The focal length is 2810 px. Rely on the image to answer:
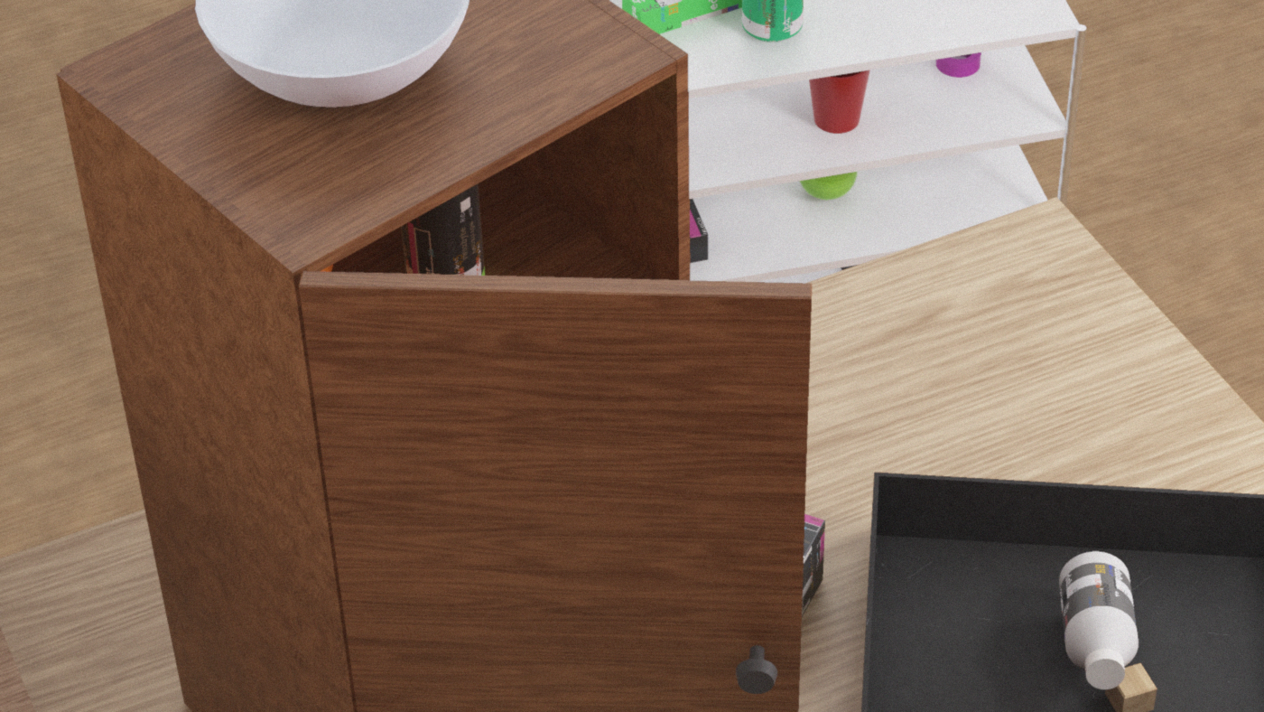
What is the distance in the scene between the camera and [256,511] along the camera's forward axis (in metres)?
1.925

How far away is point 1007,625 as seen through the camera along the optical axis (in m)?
2.304

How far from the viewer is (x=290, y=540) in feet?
6.236

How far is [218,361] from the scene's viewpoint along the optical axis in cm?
184.5

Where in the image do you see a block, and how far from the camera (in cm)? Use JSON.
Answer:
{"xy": [1133, 691], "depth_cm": 221.4}

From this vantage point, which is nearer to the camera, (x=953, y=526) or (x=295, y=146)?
(x=295, y=146)

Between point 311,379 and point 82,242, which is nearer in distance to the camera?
point 311,379

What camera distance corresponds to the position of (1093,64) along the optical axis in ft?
13.693

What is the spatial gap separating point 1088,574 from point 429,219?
66.6 centimetres

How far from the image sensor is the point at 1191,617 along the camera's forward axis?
7.565 ft

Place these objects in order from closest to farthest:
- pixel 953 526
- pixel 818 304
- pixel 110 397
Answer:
pixel 953 526 < pixel 818 304 < pixel 110 397

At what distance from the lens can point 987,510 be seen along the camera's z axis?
2345 mm

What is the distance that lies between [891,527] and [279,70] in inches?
30.87

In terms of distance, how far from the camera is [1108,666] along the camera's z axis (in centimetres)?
218.0

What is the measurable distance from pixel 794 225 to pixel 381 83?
155.9 cm

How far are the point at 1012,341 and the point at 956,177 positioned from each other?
794 mm

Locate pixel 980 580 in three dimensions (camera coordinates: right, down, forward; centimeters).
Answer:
(29.0, 18.7, 234.0)

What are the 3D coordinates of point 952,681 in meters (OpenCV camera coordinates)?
(0.258, 0.262, 2.262)
